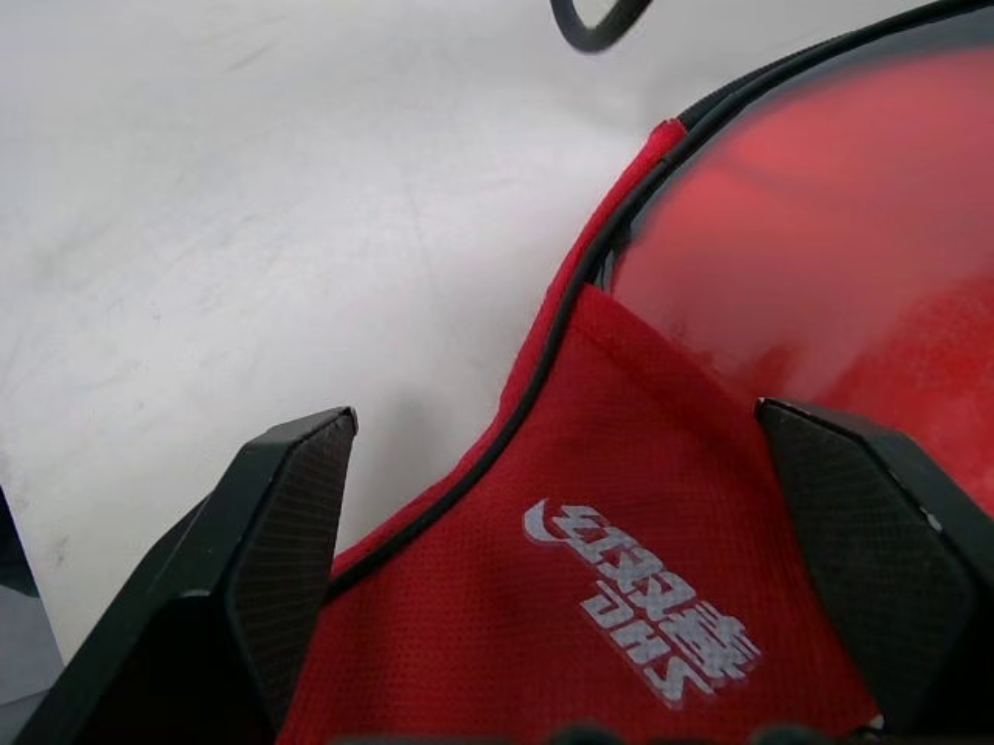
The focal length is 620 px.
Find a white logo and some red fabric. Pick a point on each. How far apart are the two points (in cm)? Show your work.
White logo: pixel (671, 632), depth ≈ 8.9 cm
Red fabric: pixel (471, 637), depth ≈ 9.0 cm
Difference in the image plane ≈ 2.9 cm
Depth difference = 9.0 − 8.9 = 0.1 cm
Straight-line distance = √(difference in the image plane² + depth difference²) = √(2.9² + 0.1²) = 2.9 cm
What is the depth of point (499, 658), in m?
0.089
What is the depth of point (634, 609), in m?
0.091
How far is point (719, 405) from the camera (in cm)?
10.4
